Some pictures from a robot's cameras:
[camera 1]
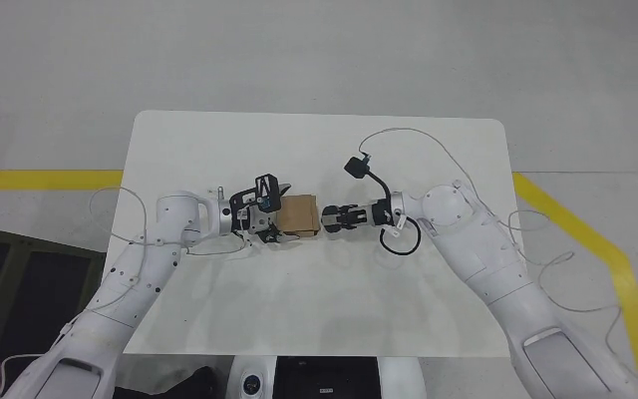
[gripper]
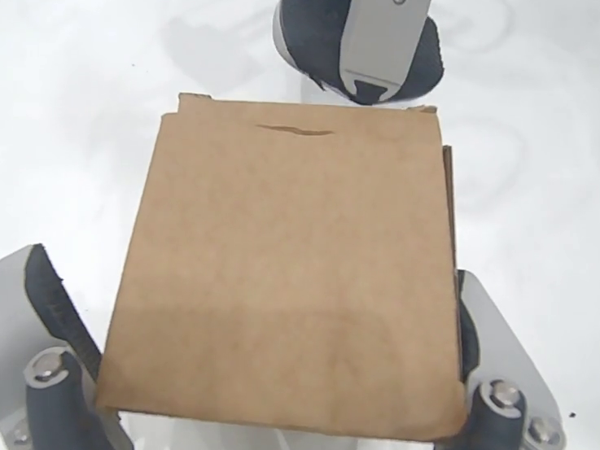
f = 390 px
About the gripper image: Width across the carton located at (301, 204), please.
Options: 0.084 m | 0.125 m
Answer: 0.084 m
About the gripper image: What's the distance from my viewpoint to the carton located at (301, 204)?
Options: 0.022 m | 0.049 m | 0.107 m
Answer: 0.107 m
